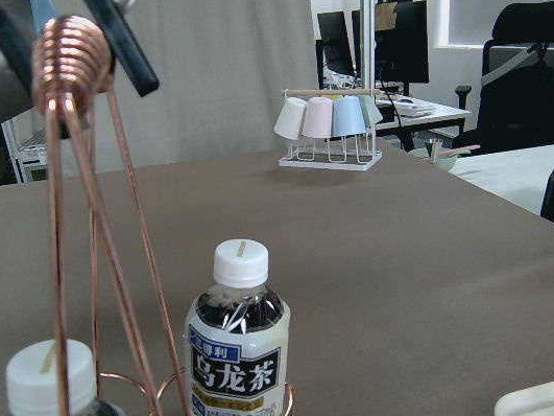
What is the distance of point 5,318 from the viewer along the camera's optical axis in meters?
0.626

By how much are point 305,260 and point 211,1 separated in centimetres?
139.5

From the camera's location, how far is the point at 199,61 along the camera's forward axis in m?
1.846

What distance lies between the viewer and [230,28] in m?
1.834

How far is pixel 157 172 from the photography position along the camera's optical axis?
1264mm

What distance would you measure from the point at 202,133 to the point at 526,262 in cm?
145.3

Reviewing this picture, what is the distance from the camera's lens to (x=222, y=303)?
0.261 m

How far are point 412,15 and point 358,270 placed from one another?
166.2cm

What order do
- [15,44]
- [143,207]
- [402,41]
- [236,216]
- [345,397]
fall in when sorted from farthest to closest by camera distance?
[402,41] → [143,207] → [236,216] → [345,397] → [15,44]

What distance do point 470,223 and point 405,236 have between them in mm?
119

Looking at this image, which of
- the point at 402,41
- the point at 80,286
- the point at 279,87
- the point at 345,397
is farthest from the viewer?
the point at 402,41

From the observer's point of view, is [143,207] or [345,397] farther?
[143,207]

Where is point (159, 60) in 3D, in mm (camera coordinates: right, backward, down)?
(-443, -1810, -554)

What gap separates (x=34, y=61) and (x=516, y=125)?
130.27 inches

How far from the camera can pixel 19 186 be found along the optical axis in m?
1.246

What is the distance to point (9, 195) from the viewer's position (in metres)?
1.168

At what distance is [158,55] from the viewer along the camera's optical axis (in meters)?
1.806

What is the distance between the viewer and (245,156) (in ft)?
4.393

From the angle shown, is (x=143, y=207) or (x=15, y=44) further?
(x=143, y=207)

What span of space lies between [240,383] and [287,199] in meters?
0.732

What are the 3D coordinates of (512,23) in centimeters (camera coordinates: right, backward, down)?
(140.5, -296.3, -109.8)

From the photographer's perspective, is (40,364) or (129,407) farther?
(129,407)

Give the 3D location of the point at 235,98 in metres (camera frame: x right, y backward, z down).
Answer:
(-0.165, -1.911, -0.430)
